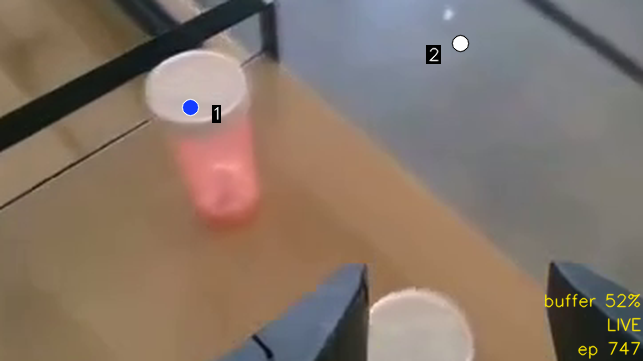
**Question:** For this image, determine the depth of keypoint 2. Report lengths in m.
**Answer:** 1.641 m.

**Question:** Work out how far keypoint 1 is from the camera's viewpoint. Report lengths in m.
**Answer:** 0.159 m.

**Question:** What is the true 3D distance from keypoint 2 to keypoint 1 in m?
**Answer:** 1.592 m.

